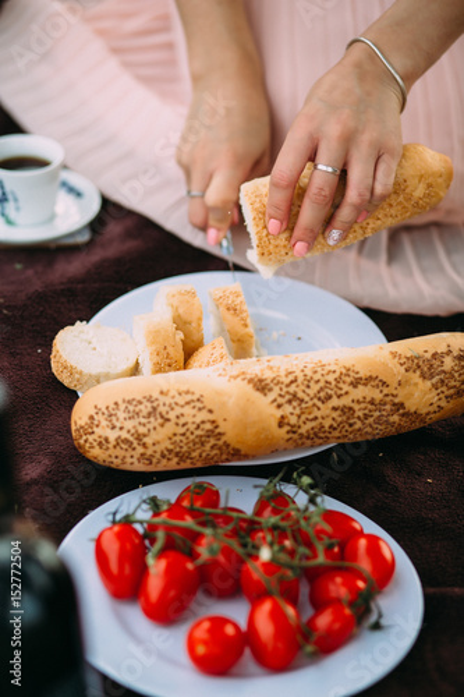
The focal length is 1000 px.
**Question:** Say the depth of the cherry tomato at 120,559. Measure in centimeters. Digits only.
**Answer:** 62.3

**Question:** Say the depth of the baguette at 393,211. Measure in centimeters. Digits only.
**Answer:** 83.9

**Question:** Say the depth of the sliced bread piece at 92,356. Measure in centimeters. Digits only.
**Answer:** 77.0

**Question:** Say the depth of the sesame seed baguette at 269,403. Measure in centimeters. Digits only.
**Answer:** 70.7

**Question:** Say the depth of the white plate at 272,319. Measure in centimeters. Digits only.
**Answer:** 84.8

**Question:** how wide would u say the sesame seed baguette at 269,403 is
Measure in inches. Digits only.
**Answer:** 2.6

